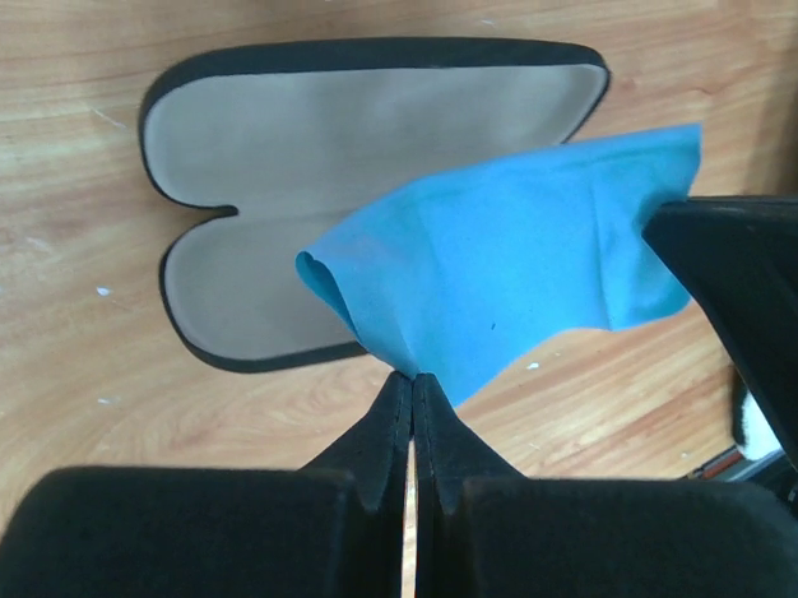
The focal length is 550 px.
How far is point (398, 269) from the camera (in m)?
0.14
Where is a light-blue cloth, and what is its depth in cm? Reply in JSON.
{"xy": [495, 258], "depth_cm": 15.3}
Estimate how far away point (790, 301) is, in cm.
12.6
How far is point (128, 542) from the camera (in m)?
0.03
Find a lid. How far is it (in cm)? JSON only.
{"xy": [385, 126], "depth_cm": 19.2}
